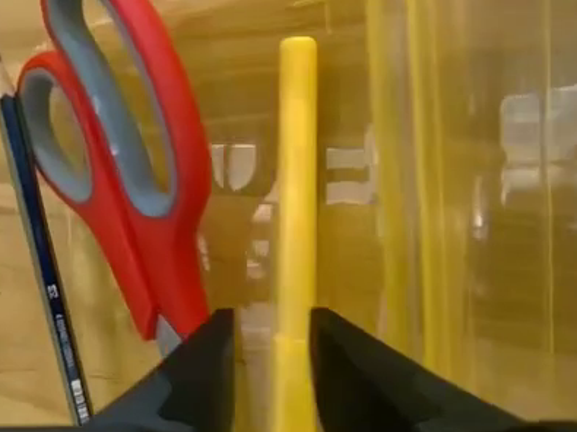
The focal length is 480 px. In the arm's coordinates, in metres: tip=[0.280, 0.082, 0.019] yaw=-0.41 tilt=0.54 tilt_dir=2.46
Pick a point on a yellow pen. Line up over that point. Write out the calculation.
Yellow pen: at (289, 245)
Spot straight below the gripper: (291, 315)
Offset right in the picture: about -0.003 m
Offset up in the picture: about 0.017 m
Picture right, in the arm's axes = (cos(yaw), sin(yaw)) = (cos(-0.41), sin(-0.41)) = (0.917, -0.399)
Picture up, in the arm's axes = (-sin(yaw), cos(yaw)) = (0.399, 0.917)
Move = offset right * picture right + offset up * picture up = -0.003 * (0.917, -0.399) + 0.017 * (0.399, 0.917) = (0.004, 0.017) m
Target = tip + move = (0.280, 0.082) + (0.004, 0.017) = (0.284, 0.099) m
Length of the move = sqrt(0.004^2 + 0.017^2) = 0.017 m
Lined up before the move (within 0.02 m)? 0.017 < 0.02, so yes
